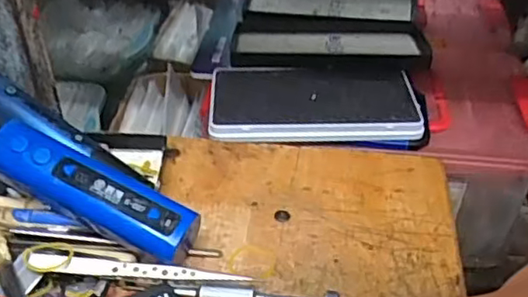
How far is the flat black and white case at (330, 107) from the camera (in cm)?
55.0
